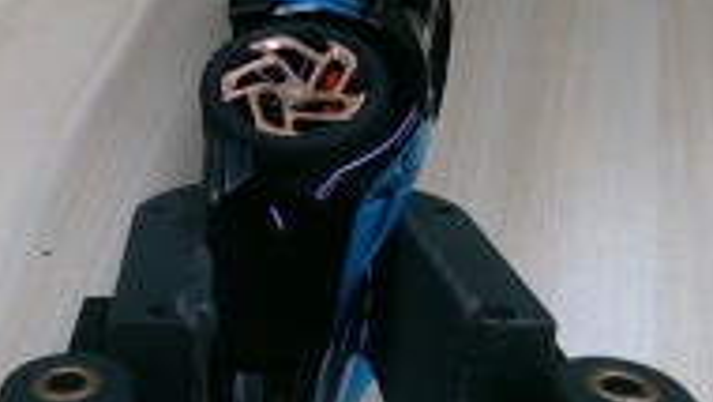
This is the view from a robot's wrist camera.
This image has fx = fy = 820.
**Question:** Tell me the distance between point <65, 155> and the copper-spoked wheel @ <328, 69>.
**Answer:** 10.5 centimeters.

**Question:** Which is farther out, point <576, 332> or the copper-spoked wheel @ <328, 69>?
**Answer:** Point <576, 332>.

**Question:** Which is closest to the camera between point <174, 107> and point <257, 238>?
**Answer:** Point <257, 238>.

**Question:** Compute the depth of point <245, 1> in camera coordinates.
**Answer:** 8.5 centimeters.

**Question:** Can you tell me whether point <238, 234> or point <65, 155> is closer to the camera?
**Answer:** Point <238, 234>.

